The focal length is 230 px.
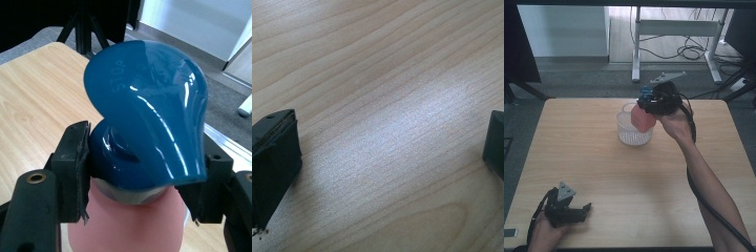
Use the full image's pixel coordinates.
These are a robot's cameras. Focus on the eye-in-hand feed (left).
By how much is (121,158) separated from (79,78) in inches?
16.32

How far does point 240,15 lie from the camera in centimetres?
132.7

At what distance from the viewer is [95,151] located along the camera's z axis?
0.296ft

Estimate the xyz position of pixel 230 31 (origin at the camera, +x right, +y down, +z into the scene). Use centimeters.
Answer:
(62.7, -56.7, 141.3)

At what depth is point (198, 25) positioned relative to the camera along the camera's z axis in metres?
1.507

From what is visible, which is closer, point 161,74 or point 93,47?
point 161,74

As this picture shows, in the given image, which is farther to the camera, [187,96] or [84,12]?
[84,12]

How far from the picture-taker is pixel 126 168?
8.4cm

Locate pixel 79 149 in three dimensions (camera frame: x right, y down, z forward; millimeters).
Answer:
(-17, 8, 80)

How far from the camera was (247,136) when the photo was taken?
49.16 inches

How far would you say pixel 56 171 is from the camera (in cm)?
7.2

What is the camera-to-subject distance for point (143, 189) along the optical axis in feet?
0.278

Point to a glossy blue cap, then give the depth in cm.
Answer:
[151,110], 6.1 cm

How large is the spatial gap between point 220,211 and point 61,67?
0.470 metres

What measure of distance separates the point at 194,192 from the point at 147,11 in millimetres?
1815

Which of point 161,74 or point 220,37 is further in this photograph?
point 220,37

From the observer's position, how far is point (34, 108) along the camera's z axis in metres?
0.408

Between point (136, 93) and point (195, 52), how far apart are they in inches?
67.05
